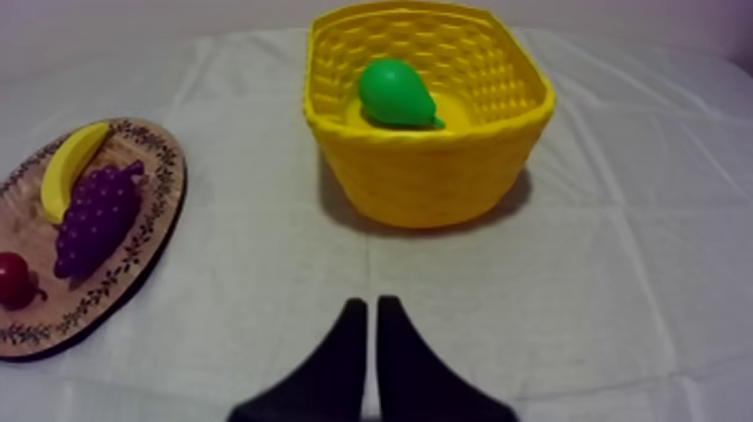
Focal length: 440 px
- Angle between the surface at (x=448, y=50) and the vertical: 10°
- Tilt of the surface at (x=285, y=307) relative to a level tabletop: 0°
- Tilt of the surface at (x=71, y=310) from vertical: 83°
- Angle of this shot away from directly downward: 41°
